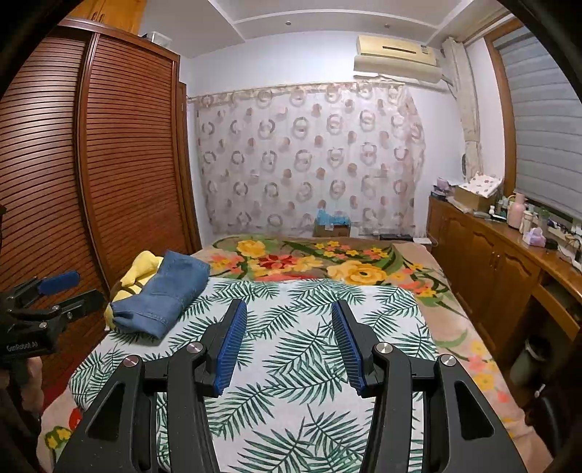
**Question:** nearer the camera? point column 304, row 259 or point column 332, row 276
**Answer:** point column 332, row 276

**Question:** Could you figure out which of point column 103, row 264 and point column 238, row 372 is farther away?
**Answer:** point column 103, row 264

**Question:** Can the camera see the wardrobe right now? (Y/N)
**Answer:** Y.

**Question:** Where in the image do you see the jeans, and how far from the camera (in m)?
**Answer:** column 164, row 295, 0.444 metres

